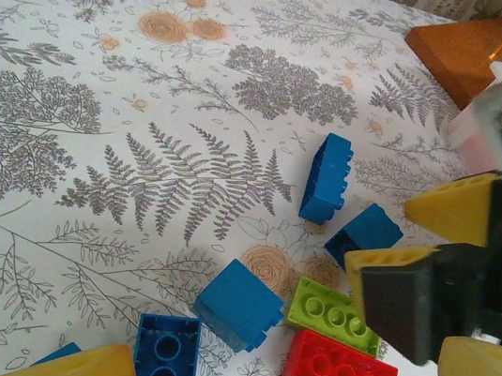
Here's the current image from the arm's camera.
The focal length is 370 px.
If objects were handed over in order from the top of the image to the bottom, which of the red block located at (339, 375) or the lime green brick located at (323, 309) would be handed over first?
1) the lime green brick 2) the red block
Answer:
1) the lime green brick
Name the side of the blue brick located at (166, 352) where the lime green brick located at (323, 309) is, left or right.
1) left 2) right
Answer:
2) right
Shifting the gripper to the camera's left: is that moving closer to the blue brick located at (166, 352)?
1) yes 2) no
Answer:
1) yes
